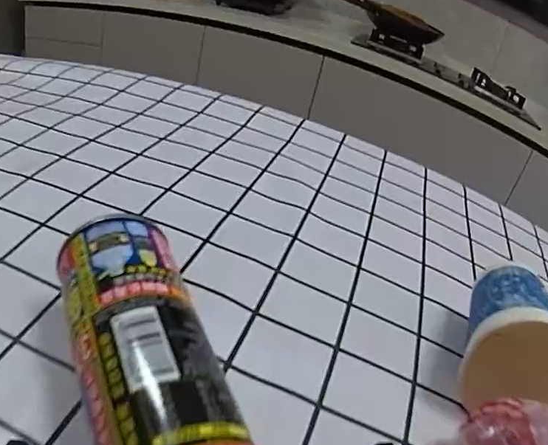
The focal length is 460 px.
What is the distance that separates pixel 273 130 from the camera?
0.436 m

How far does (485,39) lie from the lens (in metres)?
1.742

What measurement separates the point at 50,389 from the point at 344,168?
12.30 inches

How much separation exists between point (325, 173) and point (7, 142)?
10.38 inches

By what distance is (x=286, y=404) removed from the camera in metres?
0.184

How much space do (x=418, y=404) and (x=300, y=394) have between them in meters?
0.063

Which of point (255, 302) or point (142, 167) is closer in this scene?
point (255, 302)

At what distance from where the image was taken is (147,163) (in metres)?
0.328

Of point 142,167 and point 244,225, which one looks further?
point 142,167

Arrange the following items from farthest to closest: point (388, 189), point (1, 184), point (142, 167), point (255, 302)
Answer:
point (388, 189) > point (142, 167) > point (1, 184) > point (255, 302)

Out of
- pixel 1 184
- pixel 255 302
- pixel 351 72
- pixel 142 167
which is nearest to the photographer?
pixel 255 302

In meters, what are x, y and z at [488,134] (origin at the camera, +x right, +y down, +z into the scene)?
(0.736, -0.331, 1.416)

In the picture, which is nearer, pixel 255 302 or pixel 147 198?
pixel 255 302

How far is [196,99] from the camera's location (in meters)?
0.463

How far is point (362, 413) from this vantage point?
0.626 ft

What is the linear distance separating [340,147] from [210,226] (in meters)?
0.209

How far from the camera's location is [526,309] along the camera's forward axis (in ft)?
0.649

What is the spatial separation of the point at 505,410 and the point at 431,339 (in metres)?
0.089

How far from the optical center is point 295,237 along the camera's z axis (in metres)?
0.291

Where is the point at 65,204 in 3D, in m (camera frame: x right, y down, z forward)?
(-0.129, -0.015, 0.264)

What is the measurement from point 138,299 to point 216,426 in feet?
0.179

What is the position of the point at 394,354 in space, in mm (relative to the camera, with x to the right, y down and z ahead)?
(66, 67, 228)

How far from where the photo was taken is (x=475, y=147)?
4.760ft
